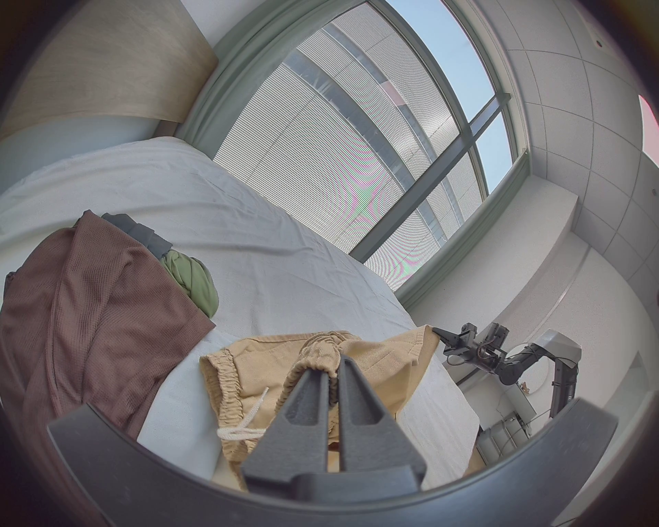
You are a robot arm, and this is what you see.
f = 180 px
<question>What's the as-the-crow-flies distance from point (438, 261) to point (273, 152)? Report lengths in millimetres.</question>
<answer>approx. 1869 mm</answer>
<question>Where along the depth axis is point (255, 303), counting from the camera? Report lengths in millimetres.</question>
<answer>approx. 353 mm</answer>
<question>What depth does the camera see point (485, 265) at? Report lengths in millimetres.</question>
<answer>approx. 1680 mm</answer>
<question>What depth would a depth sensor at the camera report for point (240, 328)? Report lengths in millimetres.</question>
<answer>approx. 282 mm</answer>
